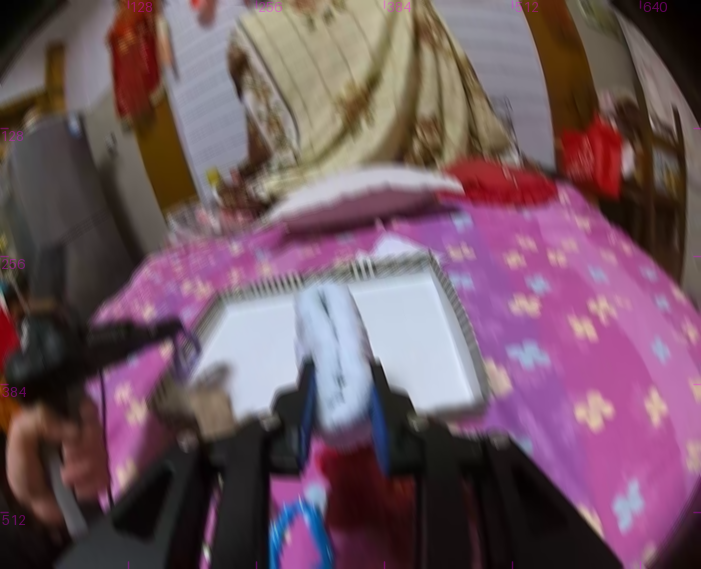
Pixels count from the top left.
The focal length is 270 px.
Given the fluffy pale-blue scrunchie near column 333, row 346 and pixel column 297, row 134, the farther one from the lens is pixel column 297, row 134.
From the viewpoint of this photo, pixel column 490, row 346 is 9 inches away.
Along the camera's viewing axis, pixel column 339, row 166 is 33 inches out.
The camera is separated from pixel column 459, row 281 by 13 inches.
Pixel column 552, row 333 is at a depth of 9 inches.
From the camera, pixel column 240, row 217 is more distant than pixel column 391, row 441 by 32 inches.
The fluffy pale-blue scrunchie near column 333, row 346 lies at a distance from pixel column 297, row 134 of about 41 inches.
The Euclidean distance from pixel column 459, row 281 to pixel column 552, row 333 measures 6 inches.
